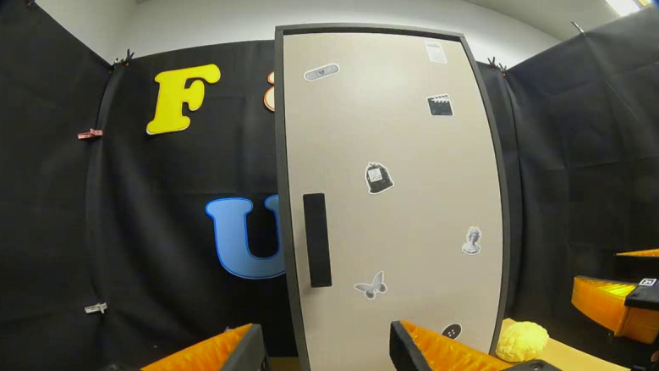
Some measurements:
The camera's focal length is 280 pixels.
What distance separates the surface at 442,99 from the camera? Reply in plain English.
41.4 cm or so.
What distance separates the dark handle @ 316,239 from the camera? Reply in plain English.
38.2 cm or so.
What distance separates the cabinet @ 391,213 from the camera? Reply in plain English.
39.4 cm or so.
